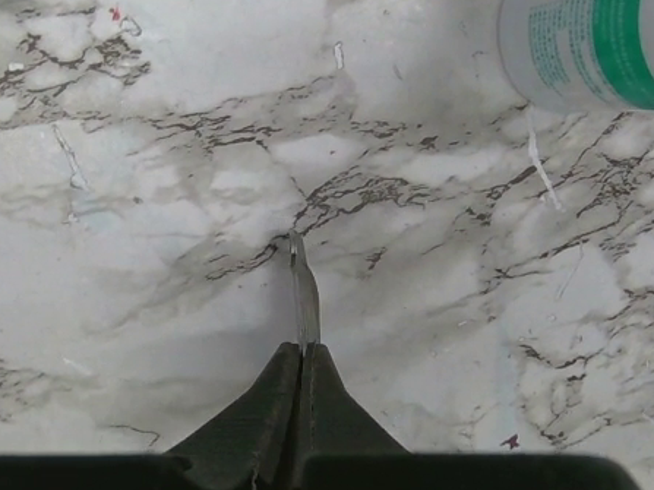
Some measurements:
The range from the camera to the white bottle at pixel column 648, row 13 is 11 centimetres.
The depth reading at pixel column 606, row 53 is 12 centimetres.
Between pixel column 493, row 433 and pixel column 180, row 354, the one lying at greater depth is pixel column 493, row 433.
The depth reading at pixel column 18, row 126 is 14 centimetres.
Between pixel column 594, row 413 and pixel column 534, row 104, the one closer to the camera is pixel column 534, row 104.
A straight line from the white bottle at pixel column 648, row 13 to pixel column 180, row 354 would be 14 centimetres long.
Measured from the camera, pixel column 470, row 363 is 18 centimetres away.
